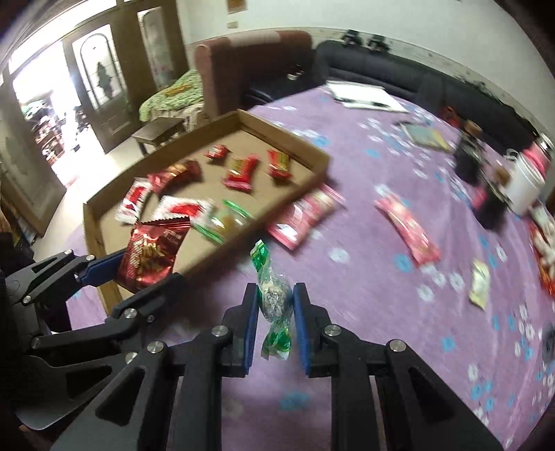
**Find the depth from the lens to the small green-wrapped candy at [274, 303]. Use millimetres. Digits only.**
106

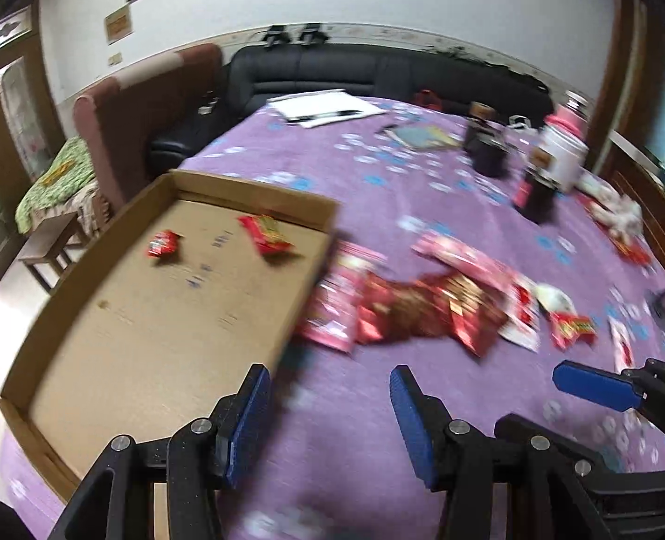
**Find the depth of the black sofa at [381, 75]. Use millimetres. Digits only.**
1139

